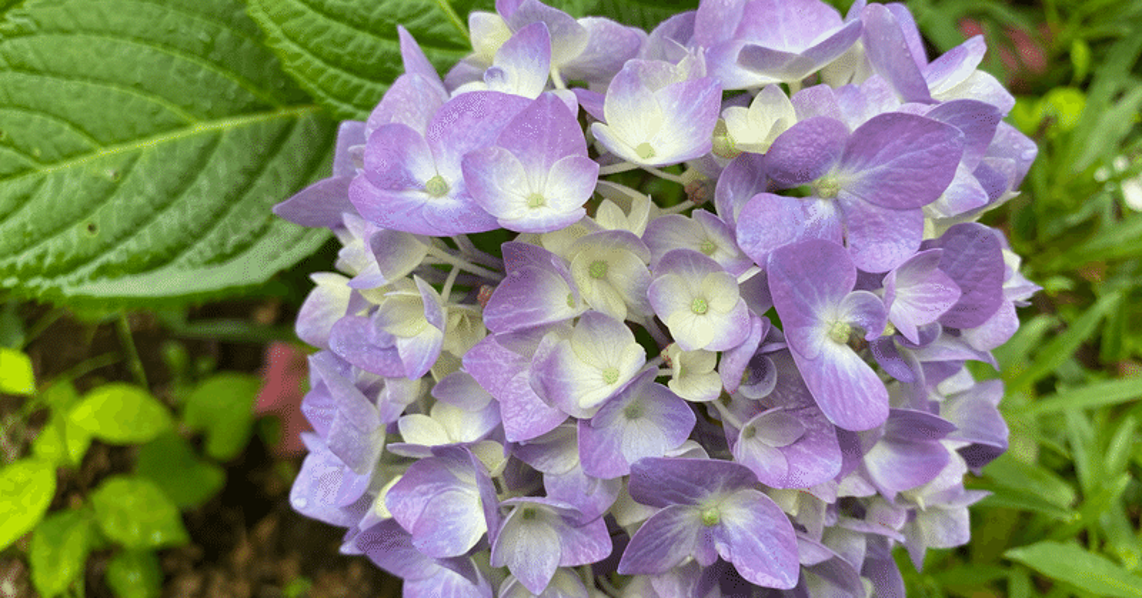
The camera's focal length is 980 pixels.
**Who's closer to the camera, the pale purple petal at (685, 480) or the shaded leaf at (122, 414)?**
pale purple petal

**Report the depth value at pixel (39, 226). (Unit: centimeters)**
22.7

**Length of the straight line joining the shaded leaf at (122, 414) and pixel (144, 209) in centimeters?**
8.8

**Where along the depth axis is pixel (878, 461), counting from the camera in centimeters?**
18.8

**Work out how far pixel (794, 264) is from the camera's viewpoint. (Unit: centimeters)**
16.4

